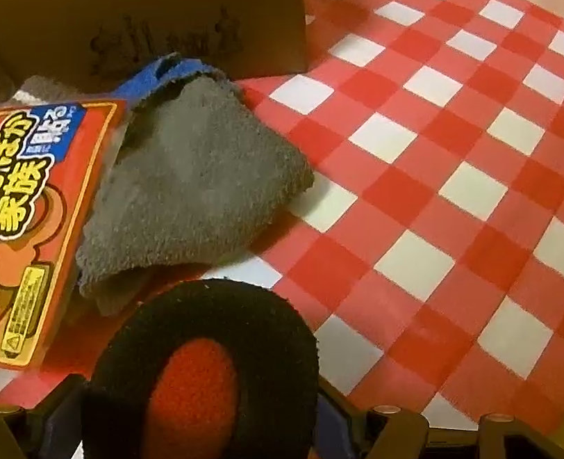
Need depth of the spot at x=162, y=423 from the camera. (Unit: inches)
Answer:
Maybe 4.6 in.
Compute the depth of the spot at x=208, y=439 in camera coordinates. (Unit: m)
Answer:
The camera is 0.116 m from the spot at x=208, y=439.
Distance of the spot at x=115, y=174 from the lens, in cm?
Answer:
It's roughly 21.9 cm from the lens.
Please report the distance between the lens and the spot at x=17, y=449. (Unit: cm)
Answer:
7.2 cm, roughly.
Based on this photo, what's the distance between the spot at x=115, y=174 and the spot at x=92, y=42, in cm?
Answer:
Roughly 10.1 cm.
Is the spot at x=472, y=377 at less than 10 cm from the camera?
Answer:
Nope
